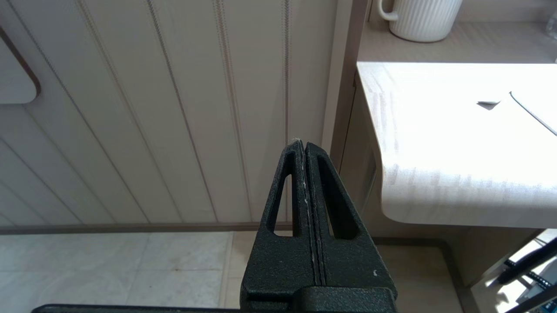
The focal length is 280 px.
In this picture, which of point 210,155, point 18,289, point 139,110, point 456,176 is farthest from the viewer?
point 18,289

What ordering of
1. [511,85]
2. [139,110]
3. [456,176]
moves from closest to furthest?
[456,176]
[511,85]
[139,110]

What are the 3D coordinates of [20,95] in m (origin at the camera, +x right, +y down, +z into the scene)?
(-0.510, -0.126, 0.543)

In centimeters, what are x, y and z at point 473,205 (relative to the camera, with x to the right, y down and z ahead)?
(18.3, 4.4, 26.3)

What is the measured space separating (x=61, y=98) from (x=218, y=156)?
33.5 centimetres

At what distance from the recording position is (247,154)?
66.8 centimetres

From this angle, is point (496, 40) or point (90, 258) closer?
point (496, 40)

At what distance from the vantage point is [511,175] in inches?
9.52

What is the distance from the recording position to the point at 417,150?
26.8cm

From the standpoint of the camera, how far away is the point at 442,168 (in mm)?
252

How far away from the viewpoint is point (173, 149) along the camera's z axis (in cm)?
66.7

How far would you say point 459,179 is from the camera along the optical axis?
0.820 feet

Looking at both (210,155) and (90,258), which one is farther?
(90,258)

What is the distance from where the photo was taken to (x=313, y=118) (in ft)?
1.889

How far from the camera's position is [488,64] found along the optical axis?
0.348 meters

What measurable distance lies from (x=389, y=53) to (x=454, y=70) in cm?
9.9

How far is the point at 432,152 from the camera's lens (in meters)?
0.262

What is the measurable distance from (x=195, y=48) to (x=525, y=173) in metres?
0.466

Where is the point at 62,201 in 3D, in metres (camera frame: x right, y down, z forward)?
(-0.678, 0.131, 0.862)

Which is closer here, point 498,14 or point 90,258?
point 498,14

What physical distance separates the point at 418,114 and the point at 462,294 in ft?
2.719

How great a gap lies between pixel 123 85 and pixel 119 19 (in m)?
0.131

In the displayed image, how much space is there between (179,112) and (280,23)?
280 mm
